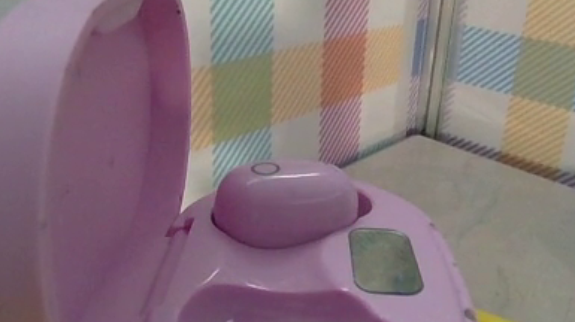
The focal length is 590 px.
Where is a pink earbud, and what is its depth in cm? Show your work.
Position in the image: (286, 203)
Edges: (214, 204), (357, 204)
Size in the image = 357 - 214 = 143 px
True size ≈ 2.1 cm
Distance from the camera = focal length × true size / size in the image = 590 × 2.1 / 143 = 8.7 cm
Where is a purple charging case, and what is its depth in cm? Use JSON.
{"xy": [82, 270], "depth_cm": 6.9}
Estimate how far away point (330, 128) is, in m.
0.776
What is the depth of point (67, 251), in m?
0.066
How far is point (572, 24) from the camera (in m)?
0.780
